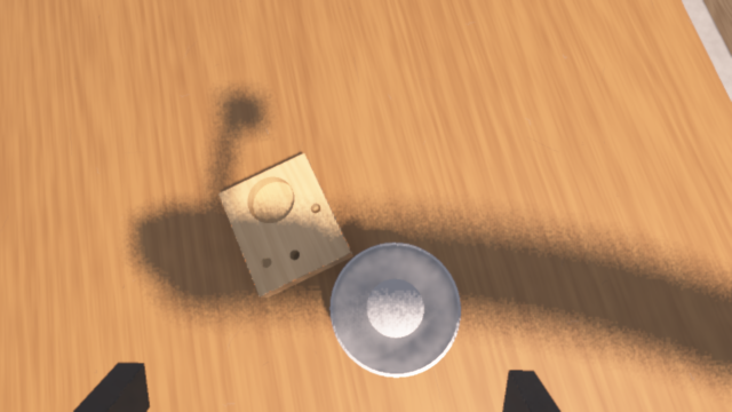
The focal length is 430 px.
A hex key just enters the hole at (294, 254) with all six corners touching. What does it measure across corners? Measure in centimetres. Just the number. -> 0.8
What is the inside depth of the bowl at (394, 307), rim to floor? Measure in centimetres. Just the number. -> 3.9
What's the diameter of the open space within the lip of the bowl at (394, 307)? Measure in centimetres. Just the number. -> 8.6
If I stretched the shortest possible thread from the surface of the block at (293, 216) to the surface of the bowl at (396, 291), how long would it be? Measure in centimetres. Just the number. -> 1.4
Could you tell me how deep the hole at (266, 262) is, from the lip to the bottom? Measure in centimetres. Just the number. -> 0.4
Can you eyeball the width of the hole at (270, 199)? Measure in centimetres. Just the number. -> 3.8
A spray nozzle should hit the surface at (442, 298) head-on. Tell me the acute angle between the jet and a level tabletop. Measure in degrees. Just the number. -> 32
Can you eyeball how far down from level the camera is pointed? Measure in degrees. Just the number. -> 76
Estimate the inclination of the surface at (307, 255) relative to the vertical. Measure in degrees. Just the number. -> 90
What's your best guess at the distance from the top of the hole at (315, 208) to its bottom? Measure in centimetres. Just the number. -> 1.0
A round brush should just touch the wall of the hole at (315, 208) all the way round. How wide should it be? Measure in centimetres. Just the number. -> 0.8
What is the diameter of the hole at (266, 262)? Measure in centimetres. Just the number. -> 0.8
